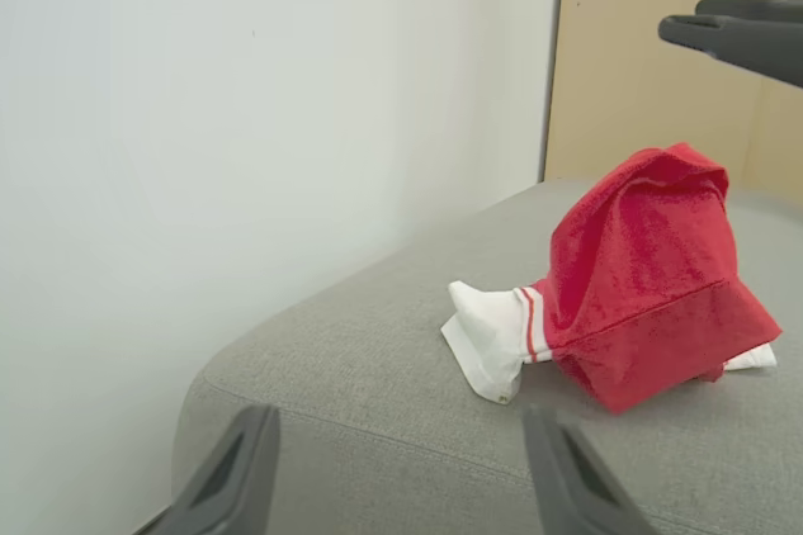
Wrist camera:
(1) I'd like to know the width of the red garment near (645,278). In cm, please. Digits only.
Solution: 11.2
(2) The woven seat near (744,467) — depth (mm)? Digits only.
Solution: 364
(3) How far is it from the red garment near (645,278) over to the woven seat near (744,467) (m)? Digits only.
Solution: 0.125
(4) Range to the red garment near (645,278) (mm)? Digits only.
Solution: 362
